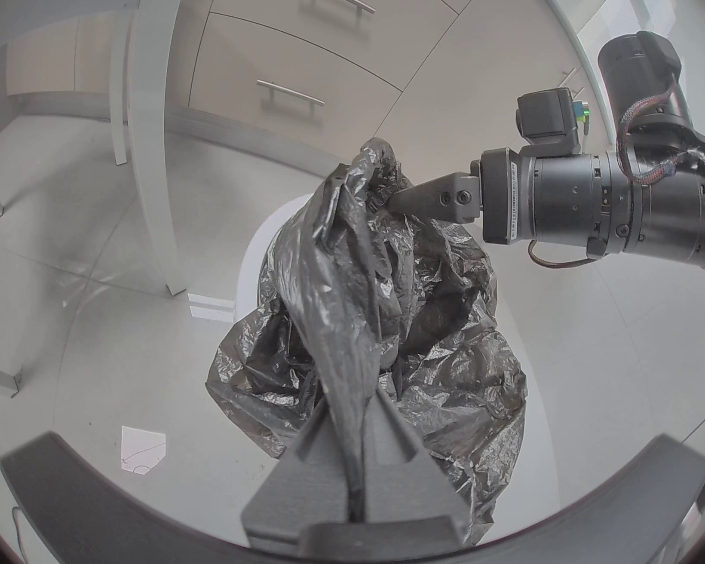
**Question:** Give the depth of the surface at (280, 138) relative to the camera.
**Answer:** 0.493 m or so.

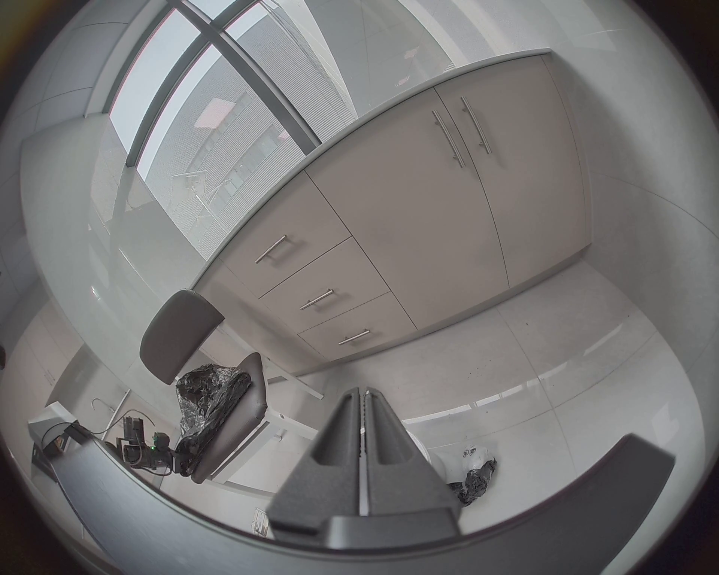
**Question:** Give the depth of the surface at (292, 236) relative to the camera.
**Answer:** 0.545 m or so.

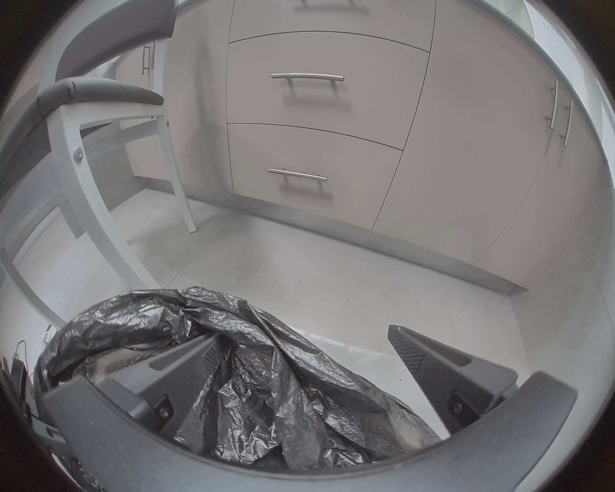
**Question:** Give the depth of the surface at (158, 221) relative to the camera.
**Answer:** 0.537 m or so.

